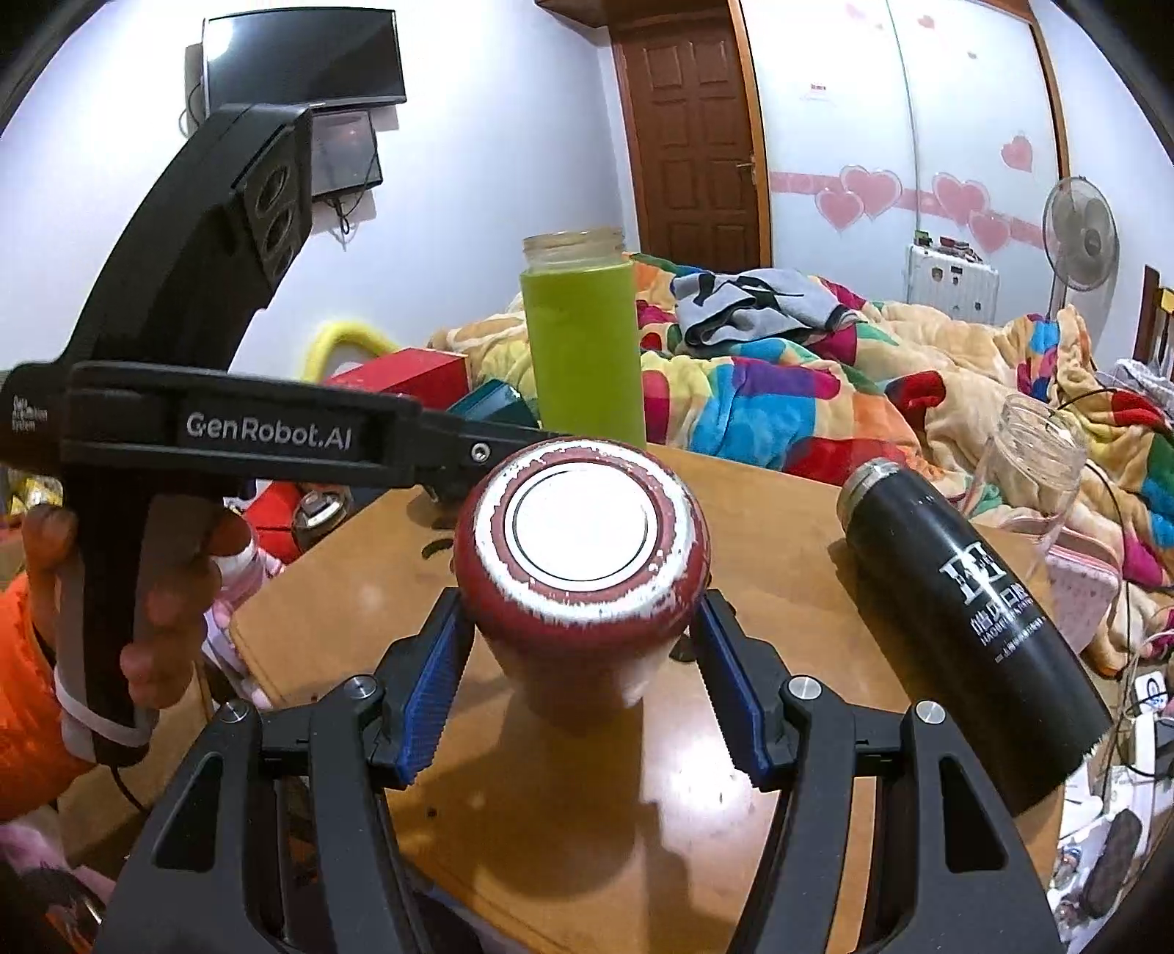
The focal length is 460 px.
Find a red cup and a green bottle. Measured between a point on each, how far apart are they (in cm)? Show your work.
Red cup: at (580, 551), depth ≈ 9.2 cm
Green bottle: at (577, 279), depth ≈ 20.5 cm
Difference in the image plane ≈ 11.4 cm
Depth difference = 20.5 - 9.2 = 11.3 cm
Total distance = sqrt(difference in the image plane^2 + depth difference^2) = sqrt(11.4^2 + 11.3^2) = 16.1 cm
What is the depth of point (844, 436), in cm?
45.3
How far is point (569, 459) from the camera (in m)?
0.105
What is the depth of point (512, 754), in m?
0.174
